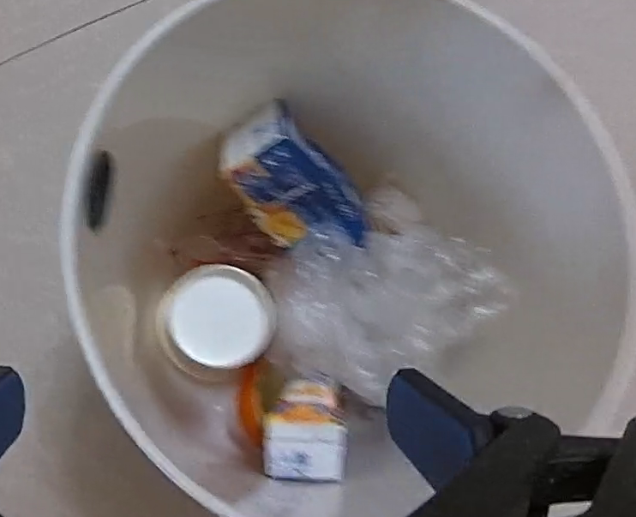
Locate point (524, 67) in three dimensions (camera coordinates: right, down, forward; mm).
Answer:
(97, -86, 285)

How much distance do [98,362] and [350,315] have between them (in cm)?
17.2

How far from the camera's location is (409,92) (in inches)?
13.49

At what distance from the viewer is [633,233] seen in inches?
10.40

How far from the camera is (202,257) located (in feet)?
1.333

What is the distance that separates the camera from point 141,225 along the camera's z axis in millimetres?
323

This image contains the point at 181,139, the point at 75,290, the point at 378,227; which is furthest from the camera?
the point at 378,227

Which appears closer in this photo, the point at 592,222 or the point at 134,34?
the point at 592,222

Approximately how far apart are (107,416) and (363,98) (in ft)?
0.931

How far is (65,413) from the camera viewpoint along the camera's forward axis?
44.3 cm

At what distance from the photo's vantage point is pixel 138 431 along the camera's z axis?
199 millimetres

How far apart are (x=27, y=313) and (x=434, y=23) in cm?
35.2

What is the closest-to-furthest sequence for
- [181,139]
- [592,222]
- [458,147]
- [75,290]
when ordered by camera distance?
[75,290], [592,222], [181,139], [458,147]

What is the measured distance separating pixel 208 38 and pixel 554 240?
0.626ft

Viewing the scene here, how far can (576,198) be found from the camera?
295 millimetres

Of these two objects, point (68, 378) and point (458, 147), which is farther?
point (68, 378)

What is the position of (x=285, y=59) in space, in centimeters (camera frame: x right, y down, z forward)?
(-1.4, -9.9, 32.0)

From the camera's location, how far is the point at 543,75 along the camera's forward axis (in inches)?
10.97

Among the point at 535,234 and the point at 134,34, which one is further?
the point at 134,34

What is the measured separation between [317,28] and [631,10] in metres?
0.565

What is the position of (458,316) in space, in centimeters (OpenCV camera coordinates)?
(7.5, 3.1, 34.5)

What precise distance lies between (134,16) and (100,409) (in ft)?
1.116

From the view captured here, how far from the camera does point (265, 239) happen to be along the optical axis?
40.7 centimetres
